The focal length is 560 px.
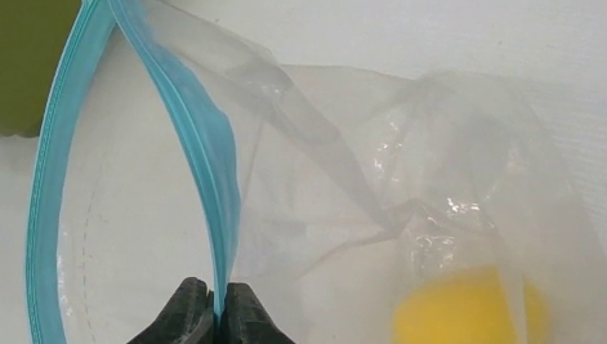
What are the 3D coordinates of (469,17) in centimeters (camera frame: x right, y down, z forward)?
(10.3, -9.6, 37.8)

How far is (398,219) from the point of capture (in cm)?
34.1

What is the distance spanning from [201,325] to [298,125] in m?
0.283

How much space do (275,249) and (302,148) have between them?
0.069 metres

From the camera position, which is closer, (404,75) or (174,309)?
(174,309)

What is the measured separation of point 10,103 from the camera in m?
0.454

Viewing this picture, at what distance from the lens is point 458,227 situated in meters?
0.330

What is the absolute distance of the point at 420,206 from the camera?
0.340m

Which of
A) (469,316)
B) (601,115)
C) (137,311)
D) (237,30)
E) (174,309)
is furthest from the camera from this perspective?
(237,30)

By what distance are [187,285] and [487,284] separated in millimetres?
221

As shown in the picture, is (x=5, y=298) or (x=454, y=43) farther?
(x=5, y=298)

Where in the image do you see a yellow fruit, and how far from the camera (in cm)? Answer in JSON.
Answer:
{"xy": [463, 325], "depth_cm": 29.9}

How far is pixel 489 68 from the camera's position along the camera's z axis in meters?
0.363

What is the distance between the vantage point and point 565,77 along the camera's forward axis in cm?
34.4

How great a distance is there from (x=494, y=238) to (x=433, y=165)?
0.180 feet

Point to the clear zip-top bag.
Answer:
(326, 173)

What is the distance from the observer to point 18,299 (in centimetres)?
47.5

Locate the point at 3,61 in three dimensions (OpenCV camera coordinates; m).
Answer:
(-0.239, -0.089, 0.423)

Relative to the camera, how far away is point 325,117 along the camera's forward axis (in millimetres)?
380
